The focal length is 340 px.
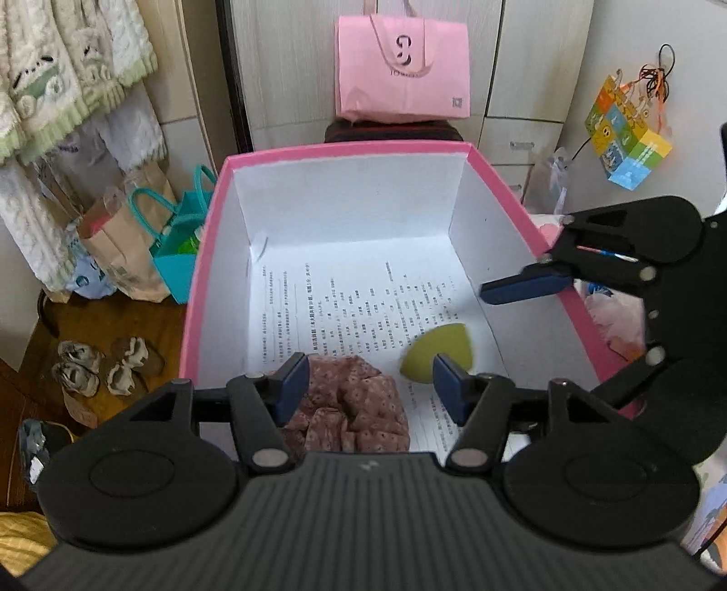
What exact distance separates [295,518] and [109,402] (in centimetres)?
119.3

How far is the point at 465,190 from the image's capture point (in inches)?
11.01

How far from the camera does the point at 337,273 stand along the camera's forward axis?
304mm

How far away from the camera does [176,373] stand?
91.3cm

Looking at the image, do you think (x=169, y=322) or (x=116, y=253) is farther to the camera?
(x=169, y=322)

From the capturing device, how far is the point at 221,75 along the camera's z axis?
2.935ft

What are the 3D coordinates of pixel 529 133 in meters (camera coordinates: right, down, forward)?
(0.553, -0.502, 0.987)

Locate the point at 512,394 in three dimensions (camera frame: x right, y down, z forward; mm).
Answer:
(43, 34, 90)

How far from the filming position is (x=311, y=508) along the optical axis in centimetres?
4.4

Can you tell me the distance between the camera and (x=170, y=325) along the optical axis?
1.011 metres

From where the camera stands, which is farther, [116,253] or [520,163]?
[520,163]

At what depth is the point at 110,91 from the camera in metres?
0.532

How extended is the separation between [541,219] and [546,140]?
0.882m

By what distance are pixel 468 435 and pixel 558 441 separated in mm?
21

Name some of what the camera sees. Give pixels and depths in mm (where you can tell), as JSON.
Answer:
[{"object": "sponge", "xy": [436, 348]}, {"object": "floral pink scrunchie", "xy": [350, 409], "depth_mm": 195}, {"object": "colourful cube", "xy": [629, 137], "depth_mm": 586}, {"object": "pink box", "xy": [341, 150], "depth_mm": 251}, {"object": "pink bag", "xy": [402, 64], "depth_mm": 662}]

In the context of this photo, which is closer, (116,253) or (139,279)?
(116,253)

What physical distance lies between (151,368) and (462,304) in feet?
3.282

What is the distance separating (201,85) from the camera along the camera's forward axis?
2.652 feet
